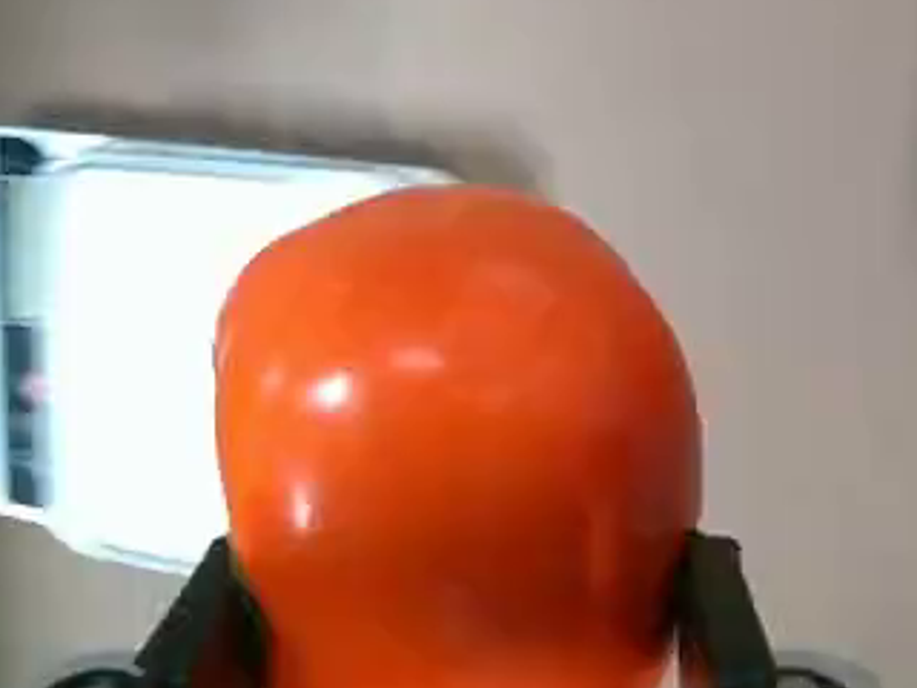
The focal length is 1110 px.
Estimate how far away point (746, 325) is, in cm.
33.6
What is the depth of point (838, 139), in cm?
31.9
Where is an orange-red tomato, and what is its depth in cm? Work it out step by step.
Position in the image: (462, 434)
Endpoints: (227, 494), (697, 494)
Apparent span = 697 - 227 = 470 px
Physical span ~ 6.0 cm
Distance = focal length * physical span / apparent span = 1110 * 6.0 / 470 = 14.2 cm
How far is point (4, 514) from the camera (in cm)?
43.9
